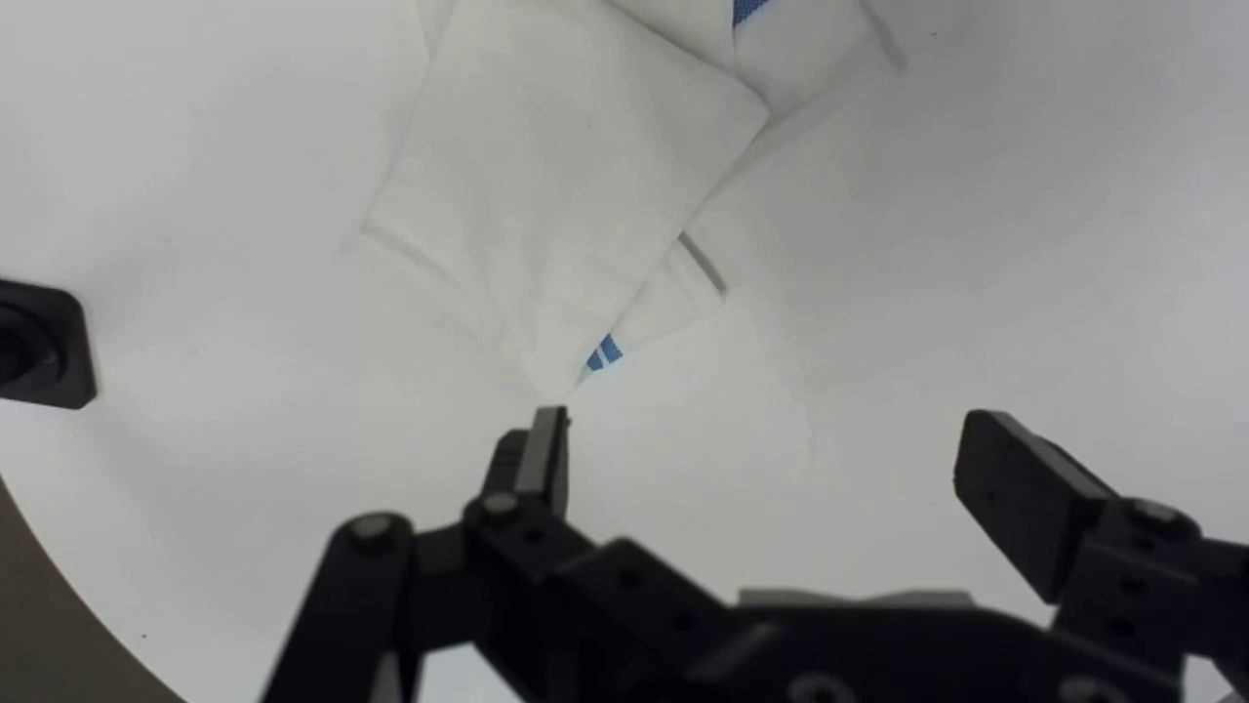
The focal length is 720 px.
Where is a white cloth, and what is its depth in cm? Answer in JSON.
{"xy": [579, 133], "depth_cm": 34.3}
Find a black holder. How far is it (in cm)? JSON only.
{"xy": [45, 348], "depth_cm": 42.2}
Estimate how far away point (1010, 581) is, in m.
0.484
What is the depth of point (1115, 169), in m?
0.359
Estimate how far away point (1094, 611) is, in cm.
8.7
